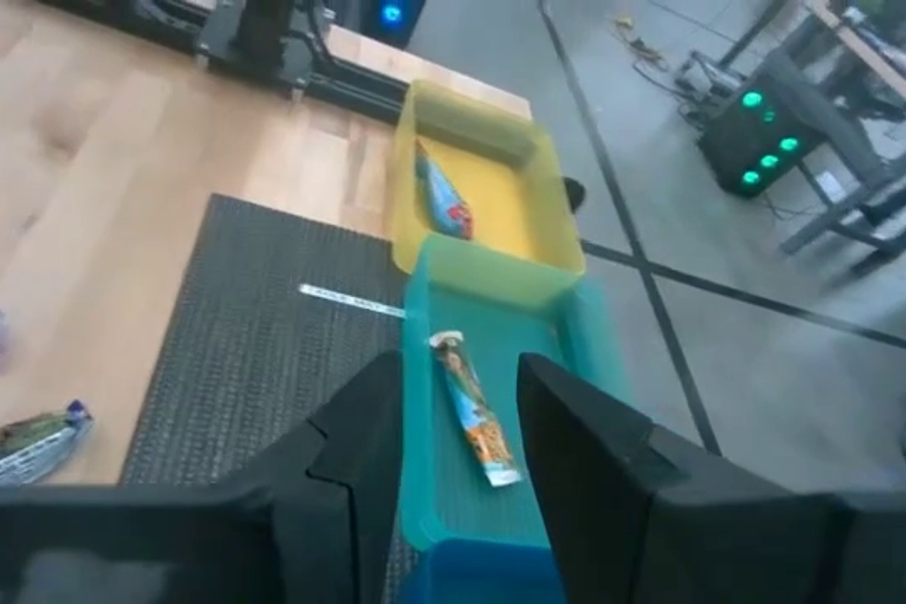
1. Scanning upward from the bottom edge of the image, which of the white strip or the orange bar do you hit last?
The white strip.
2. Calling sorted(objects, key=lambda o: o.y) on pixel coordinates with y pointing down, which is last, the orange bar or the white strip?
The orange bar.
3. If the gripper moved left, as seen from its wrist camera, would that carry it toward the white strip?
Yes.
